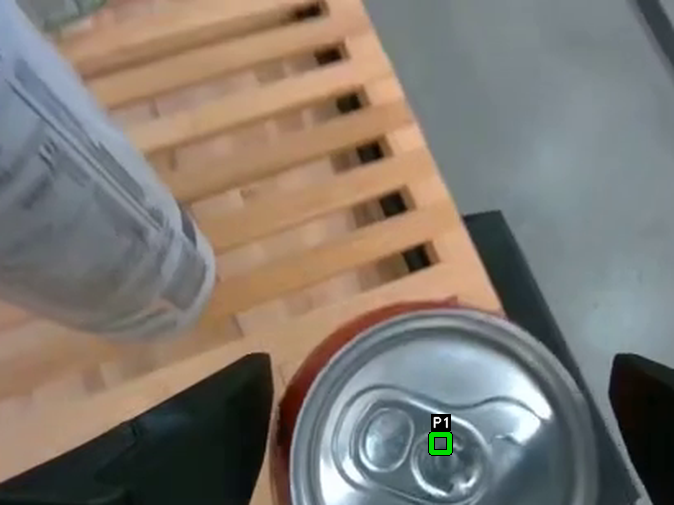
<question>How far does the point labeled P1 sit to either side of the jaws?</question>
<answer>0.6 cm to the left</answer>
